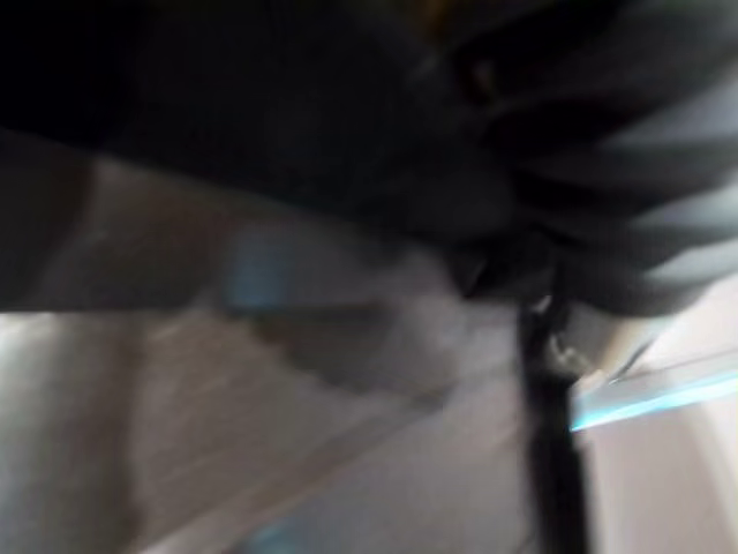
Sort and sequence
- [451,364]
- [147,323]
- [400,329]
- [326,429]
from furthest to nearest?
[451,364] → [400,329] → [326,429] → [147,323]

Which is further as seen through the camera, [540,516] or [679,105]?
[540,516]

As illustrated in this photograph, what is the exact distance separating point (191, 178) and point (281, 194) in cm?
2.1

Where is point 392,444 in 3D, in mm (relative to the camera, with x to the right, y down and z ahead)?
(4, 45, 100)

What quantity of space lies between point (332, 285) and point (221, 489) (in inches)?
2.05

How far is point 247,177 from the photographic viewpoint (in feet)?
0.265

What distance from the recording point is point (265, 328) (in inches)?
3.13

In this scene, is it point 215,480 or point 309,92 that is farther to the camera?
point 309,92

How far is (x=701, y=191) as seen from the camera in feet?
0.272

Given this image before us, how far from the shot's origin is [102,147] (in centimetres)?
6.0

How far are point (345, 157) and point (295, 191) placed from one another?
1.9 centimetres

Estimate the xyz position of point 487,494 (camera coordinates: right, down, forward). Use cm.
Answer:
(4.0, 7.6, 12.8)

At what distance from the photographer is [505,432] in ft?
0.558

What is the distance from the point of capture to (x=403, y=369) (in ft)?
0.367

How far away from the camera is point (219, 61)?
0.069 m

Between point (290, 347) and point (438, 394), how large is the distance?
63 millimetres

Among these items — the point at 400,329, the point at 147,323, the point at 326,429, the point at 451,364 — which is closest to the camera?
the point at 147,323

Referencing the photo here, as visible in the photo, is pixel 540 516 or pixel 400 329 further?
pixel 540 516

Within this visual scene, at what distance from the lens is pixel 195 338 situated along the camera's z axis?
0.068 metres

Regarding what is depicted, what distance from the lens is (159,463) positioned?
0.197 ft

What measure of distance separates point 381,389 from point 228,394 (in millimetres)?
45

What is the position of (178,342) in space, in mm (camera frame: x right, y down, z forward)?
(-38, 10, 66)
